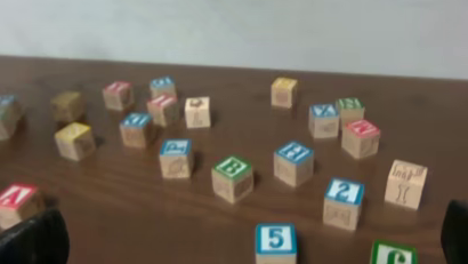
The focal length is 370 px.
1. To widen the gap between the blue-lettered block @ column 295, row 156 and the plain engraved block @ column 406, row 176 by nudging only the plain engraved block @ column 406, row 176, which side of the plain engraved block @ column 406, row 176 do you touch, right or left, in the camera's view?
left
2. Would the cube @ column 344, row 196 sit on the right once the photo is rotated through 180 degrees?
no
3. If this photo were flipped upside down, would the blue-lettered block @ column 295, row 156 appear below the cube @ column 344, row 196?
yes
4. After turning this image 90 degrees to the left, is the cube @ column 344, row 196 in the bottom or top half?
top
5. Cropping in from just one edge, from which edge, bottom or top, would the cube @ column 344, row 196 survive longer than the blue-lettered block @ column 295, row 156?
top
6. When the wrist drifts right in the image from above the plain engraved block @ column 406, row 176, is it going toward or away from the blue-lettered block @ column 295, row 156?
away from
